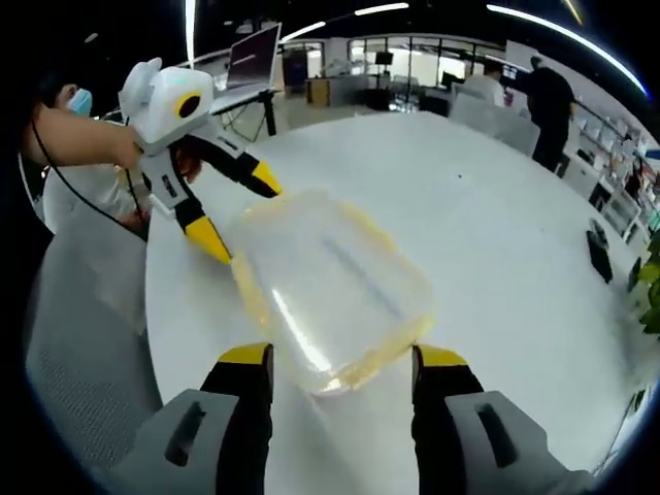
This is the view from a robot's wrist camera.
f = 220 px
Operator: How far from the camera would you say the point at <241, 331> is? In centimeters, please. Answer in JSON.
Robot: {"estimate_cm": 18.9}
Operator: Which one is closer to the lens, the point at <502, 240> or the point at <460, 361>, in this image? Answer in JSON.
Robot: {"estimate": "point at <460, 361>"}
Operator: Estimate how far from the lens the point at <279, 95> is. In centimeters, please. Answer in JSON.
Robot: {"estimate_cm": 453.5}
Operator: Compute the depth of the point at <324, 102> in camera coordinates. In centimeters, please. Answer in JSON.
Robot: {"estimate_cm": 409.6}
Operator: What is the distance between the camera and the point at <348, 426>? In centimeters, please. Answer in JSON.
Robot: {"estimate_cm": 13.1}
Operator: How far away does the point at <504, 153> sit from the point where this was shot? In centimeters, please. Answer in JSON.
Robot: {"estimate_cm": 54.1}
